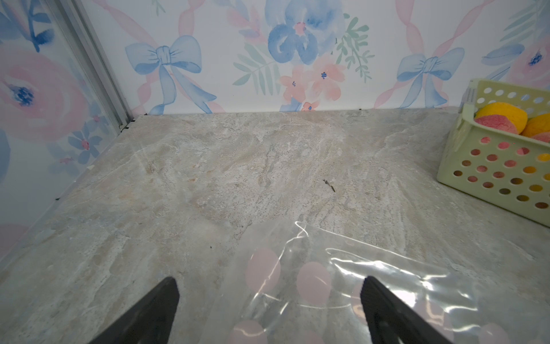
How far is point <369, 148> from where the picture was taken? roughly 325 mm
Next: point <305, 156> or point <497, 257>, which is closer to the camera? point <497, 257>
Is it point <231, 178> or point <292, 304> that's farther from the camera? point <231, 178>
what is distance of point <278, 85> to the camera roughly 425 mm
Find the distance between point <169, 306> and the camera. roughly 87 mm
